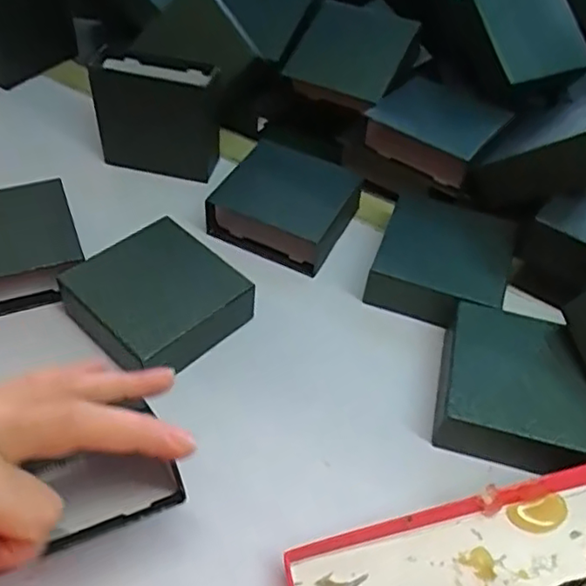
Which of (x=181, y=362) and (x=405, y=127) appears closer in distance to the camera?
(x=181, y=362)

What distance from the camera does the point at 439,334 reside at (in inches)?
17.32

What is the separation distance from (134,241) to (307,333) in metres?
0.134

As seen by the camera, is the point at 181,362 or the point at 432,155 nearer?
the point at 181,362

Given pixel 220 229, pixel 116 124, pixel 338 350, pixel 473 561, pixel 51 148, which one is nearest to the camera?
pixel 473 561

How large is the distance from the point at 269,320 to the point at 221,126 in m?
0.220

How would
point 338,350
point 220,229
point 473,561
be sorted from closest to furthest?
1. point 473,561
2. point 338,350
3. point 220,229

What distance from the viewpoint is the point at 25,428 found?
0.253 metres

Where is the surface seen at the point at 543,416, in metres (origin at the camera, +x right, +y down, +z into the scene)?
(0.144, 0.071, 0.359)

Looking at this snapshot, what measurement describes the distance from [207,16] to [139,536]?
1.273 feet

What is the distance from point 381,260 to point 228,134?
203 mm

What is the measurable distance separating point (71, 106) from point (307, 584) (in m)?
0.473

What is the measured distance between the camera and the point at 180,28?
51.7 centimetres

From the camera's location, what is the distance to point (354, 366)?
41.6cm

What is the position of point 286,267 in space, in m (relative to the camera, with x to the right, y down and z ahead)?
(-0.005, -0.019, 0.463)

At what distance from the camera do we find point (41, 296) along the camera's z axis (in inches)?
16.73

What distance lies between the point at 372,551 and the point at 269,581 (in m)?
0.055

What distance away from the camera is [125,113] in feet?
1.691

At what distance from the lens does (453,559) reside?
1.058ft

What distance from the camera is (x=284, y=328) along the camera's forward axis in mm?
429

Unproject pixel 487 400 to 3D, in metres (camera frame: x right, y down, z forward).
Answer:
(0.112, 0.062, 0.361)

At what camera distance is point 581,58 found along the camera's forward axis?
0.525 metres
